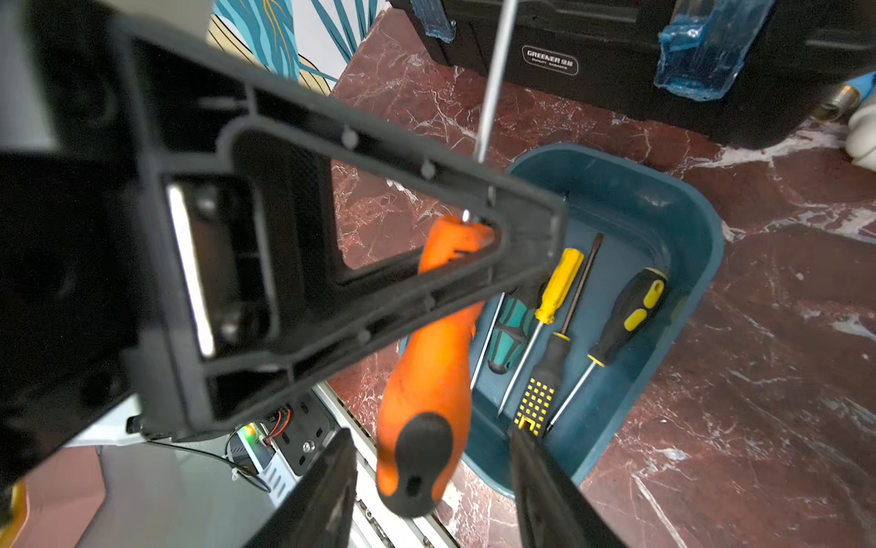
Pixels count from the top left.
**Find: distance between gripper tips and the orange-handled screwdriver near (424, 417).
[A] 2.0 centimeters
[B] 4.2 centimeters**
[A]

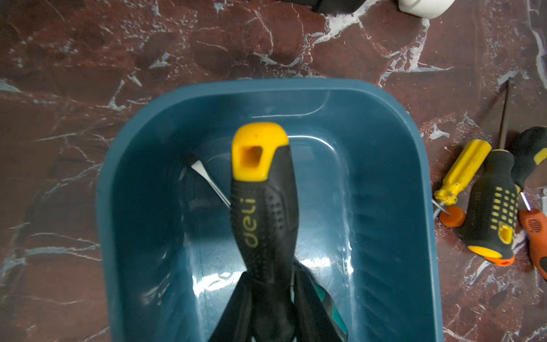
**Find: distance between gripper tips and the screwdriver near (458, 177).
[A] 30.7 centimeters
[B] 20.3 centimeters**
[B]

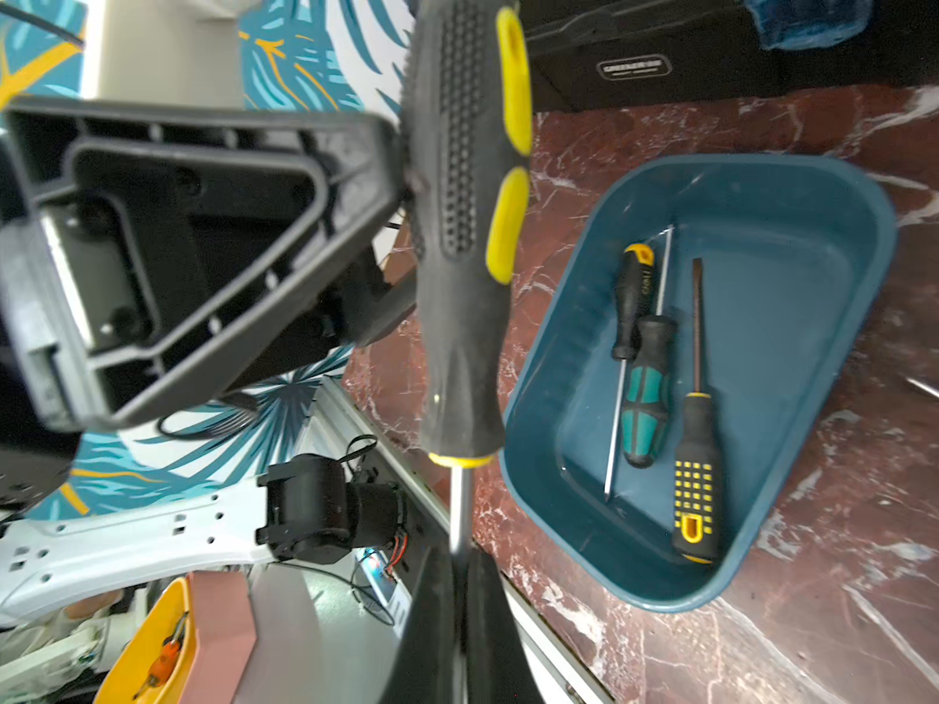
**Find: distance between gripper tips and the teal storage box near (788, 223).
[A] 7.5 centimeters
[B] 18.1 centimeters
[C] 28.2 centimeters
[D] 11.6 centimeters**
[C]

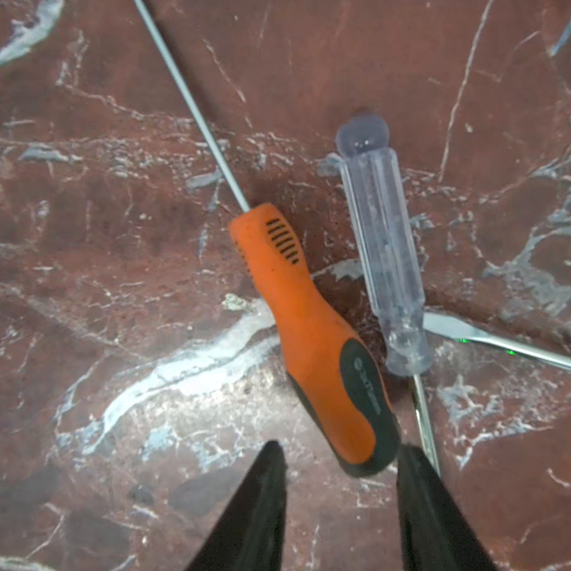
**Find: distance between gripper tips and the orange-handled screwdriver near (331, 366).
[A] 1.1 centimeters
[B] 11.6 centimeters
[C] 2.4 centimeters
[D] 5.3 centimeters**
[C]

